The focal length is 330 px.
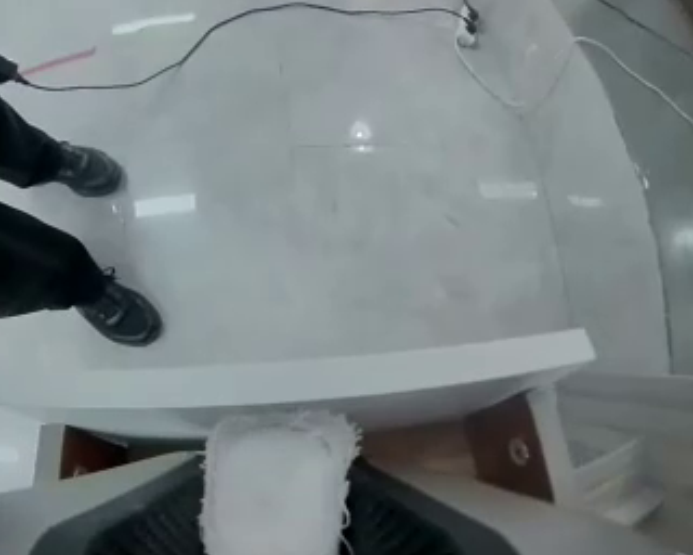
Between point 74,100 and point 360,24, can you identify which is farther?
point 360,24

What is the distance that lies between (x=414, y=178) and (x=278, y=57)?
0.48 m

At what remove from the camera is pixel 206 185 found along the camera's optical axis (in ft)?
2.20

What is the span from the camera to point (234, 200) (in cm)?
67.6

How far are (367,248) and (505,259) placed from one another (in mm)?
346

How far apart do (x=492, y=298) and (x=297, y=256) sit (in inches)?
17.96

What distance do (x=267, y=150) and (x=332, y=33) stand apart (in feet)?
1.44

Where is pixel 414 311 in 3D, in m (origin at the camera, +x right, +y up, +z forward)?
(0.148, -0.071, 0.700)

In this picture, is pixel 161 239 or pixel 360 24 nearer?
pixel 161 239

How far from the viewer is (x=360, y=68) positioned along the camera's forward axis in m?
0.80

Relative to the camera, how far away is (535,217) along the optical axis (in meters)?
0.81

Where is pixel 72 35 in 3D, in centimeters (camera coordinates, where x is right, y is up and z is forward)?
(-83.7, 81.4, 68.6)

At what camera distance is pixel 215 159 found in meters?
0.69

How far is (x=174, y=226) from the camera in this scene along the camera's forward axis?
0.64 meters

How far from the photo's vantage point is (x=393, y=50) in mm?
833

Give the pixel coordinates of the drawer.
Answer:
(473, 452)

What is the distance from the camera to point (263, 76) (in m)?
0.75

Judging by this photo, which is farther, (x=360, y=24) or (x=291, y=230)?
(x=360, y=24)
